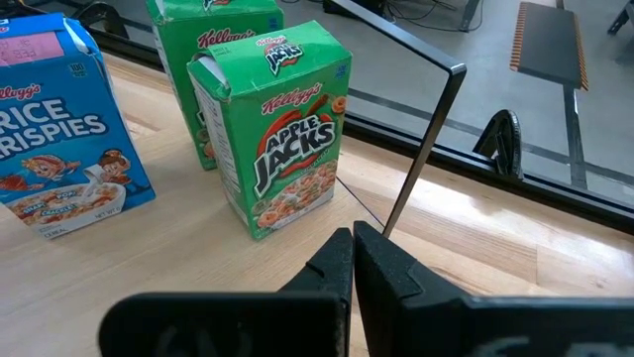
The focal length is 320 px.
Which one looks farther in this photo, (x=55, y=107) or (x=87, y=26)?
(x=87, y=26)

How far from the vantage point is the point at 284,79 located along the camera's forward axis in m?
0.15

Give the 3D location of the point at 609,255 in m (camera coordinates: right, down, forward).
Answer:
(0.262, 0.067, 0.288)

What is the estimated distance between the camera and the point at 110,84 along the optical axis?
0.566ft

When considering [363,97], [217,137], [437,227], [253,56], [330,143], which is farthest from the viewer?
[363,97]

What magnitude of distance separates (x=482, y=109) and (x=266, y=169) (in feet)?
6.23

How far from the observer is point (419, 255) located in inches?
10.97

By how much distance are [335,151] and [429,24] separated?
272.9cm

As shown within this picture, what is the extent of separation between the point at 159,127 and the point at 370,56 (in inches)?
76.92

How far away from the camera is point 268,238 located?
0.749 feet

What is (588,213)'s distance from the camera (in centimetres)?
31.4

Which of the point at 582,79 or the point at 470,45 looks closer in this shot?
the point at 582,79

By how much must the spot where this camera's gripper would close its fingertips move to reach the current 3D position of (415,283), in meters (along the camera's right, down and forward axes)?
(0.009, 0.002, -0.044)

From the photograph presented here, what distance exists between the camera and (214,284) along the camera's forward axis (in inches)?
8.09

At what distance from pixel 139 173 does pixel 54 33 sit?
0.09 metres

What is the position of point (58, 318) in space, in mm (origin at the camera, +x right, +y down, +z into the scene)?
(-151, 81, 188)

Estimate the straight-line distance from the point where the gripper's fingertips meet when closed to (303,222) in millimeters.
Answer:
132

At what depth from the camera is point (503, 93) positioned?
75.01 inches

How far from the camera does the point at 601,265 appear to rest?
282 millimetres

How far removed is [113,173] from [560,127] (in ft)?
6.87

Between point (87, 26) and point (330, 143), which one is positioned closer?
point (330, 143)

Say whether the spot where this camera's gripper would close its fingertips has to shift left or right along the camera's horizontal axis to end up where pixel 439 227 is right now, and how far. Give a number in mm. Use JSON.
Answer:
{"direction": "right", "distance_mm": 102}

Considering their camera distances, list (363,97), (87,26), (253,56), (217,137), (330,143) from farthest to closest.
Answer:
(363,97), (87,26), (330,143), (217,137), (253,56)

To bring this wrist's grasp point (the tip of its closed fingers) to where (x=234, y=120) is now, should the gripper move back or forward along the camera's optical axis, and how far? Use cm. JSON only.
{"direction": "forward", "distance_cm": 3.6}

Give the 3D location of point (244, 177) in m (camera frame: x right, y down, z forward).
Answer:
(-0.039, -0.002, 0.174)

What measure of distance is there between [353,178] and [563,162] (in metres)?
1.66

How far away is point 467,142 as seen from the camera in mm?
1576
